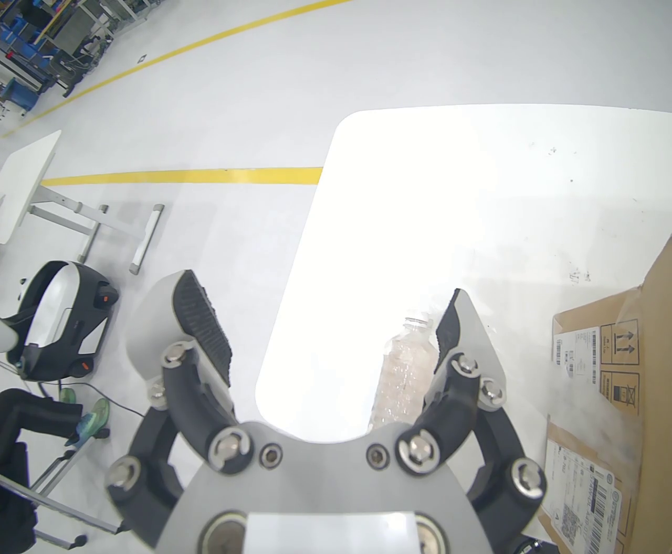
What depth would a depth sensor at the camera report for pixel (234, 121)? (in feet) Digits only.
5.2

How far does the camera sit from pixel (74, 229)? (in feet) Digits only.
5.5

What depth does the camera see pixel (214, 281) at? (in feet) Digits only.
4.3

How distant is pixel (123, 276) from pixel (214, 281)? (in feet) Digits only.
2.5

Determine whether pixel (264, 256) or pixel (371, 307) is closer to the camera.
pixel (371, 307)

